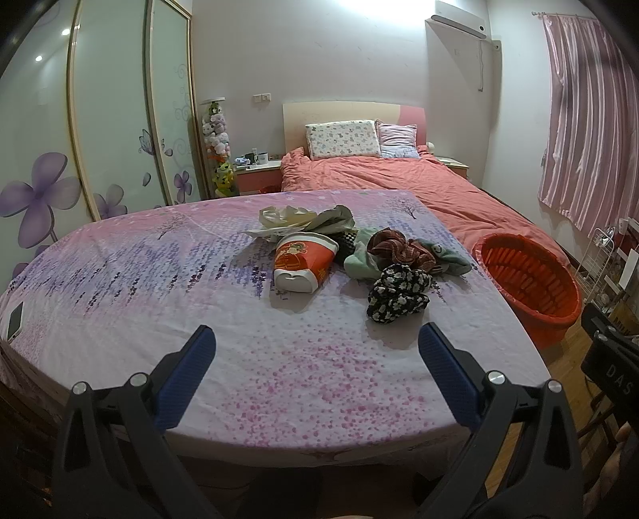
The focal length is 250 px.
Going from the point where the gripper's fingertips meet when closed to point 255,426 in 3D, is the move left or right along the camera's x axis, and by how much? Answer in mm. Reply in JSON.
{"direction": "left", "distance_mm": 54}

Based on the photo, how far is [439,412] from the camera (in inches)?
6.66

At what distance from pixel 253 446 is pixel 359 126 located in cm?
234.1

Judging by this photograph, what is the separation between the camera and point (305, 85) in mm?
1883

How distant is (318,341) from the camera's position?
248 millimetres

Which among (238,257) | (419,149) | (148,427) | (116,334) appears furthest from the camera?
(419,149)

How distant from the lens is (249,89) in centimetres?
182.7

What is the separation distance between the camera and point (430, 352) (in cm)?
9.9

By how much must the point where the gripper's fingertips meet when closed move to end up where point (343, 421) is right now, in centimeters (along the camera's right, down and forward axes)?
(2.1, 10.1, 4.4)

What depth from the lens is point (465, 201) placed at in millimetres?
1248

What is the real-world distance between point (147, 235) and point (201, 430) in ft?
1.567

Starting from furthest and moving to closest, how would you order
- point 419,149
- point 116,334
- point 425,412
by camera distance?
1. point 419,149
2. point 116,334
3. point 425,412

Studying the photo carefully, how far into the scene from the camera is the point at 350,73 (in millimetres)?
1842

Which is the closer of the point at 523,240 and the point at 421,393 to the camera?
the point at 421,393

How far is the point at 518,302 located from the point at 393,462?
0.941ft

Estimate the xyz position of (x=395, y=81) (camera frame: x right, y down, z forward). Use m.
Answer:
(0.779, -1.811, 1.907)

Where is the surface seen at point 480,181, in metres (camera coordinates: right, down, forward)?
(2.170, -1.056, 2.644)

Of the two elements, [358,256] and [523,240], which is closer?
[358,256]

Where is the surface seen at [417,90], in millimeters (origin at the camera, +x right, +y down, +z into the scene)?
(1033, -1789, 1961)

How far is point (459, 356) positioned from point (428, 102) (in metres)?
2.850

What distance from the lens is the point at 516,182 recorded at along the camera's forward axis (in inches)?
81.19

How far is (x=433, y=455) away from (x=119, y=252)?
65.2 cm

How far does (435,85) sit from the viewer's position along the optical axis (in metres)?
1.928

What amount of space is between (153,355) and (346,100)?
2.479m

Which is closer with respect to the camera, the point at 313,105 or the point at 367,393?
the point at 367,393

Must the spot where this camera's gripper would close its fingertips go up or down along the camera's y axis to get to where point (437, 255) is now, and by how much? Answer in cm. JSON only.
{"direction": "up", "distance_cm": 4.2}

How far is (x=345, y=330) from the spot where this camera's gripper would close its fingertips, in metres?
0.138
